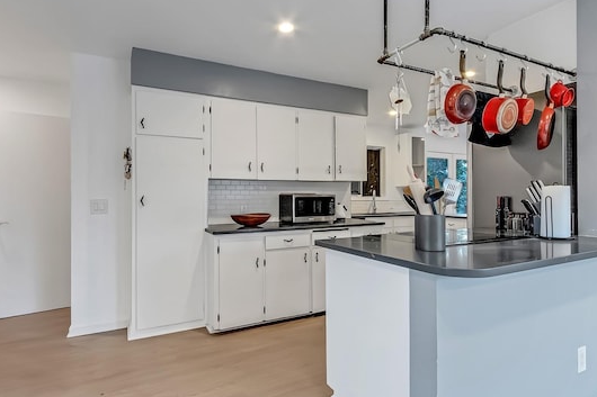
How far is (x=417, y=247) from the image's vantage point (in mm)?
1665

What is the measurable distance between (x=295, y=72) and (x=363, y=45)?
871 mm

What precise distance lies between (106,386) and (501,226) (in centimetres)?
262

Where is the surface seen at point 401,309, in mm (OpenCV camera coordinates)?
(418, 449, 1491)

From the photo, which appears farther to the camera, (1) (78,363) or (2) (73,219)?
(2) (73,219)

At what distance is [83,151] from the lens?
3.19m

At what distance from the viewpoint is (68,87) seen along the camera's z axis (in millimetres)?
3973

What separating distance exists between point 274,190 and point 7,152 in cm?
259

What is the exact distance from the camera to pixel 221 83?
340 centimetres

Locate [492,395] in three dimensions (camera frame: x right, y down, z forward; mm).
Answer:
(780, 789, 1475)

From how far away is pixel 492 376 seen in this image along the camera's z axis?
1472 millimetres

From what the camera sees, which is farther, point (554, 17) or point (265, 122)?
point (265, 122)

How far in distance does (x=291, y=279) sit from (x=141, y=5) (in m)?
2.44

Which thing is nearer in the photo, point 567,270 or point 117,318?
point 567,270

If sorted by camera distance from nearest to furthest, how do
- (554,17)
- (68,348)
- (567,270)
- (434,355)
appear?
(434,355) → (567,270) → (554,17) → (68,348)

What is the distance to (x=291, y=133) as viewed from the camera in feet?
12.3

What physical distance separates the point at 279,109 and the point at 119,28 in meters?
1.53

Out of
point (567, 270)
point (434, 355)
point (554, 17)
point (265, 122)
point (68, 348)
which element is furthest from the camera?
point (265, 122)

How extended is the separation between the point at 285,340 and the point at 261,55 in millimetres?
2381

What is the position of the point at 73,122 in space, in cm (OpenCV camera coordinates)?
(-187, -64, 315)

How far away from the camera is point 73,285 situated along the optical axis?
3188 mm

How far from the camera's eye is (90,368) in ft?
8.41

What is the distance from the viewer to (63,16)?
98.0 inches
